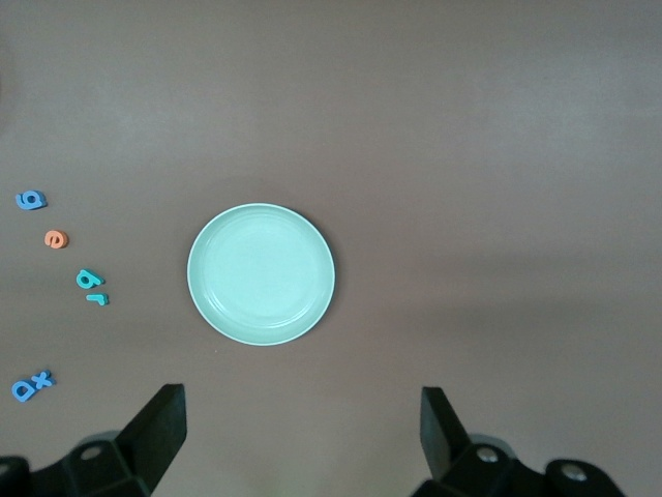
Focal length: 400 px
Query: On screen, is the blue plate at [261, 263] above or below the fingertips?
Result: above
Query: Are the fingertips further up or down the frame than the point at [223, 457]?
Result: up
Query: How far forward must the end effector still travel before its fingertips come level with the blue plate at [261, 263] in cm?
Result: ~40 cm
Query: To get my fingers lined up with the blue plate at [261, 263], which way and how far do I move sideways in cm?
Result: left 9 cm
